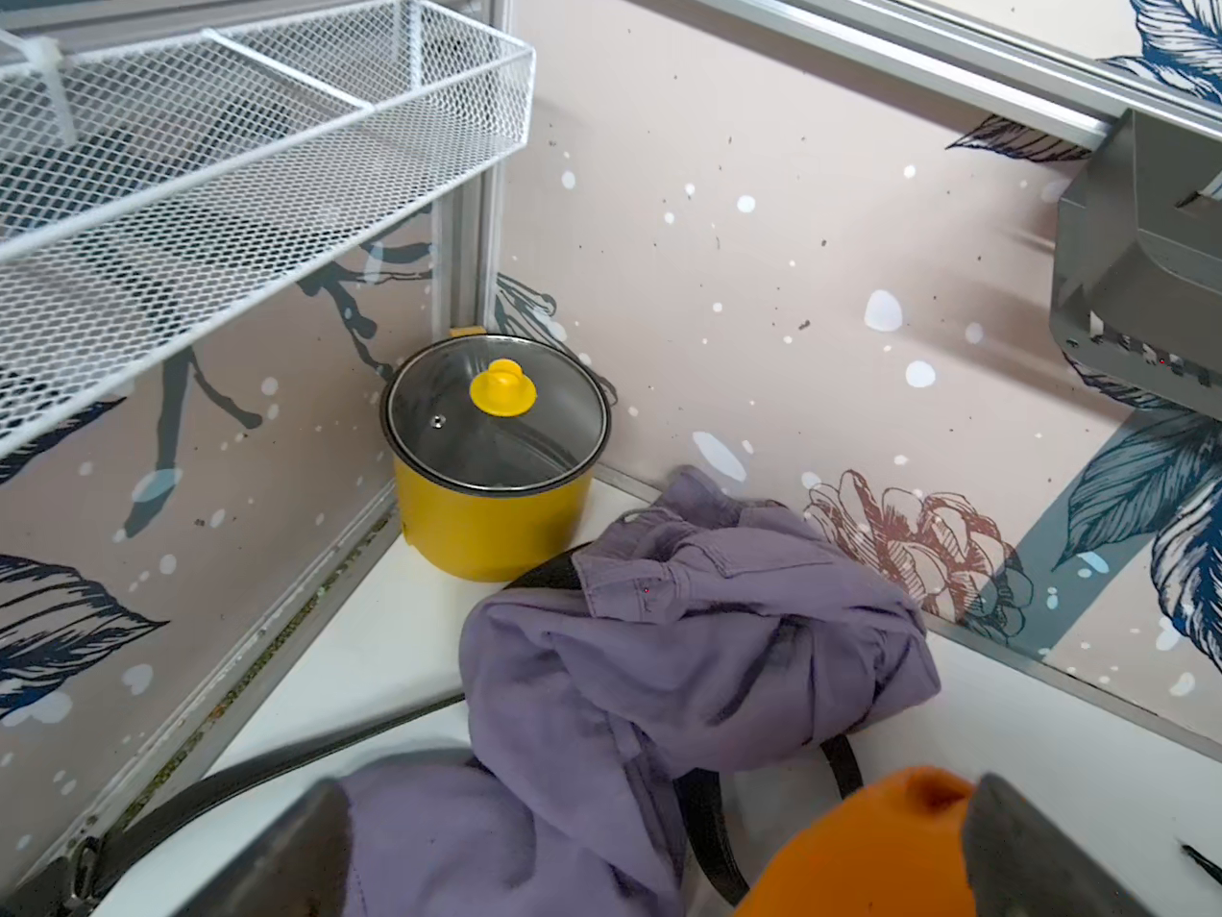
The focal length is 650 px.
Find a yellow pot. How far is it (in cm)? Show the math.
Pixel: (495, 513)
Edge pixels: (442, 568), (523, 338)
Size in the image = √((523 - 442)² + (568 - 338)²) = 244 px
Real size ≈ 18.9 cm
Distance from the camera = focal length × real size / size in the image = 650 × 18.9 / 244 = 50.3 cm
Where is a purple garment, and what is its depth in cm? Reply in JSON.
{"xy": [682, 635], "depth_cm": 43.0}
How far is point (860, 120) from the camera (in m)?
0.444
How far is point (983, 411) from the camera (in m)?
0.534
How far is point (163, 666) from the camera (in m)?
0.434
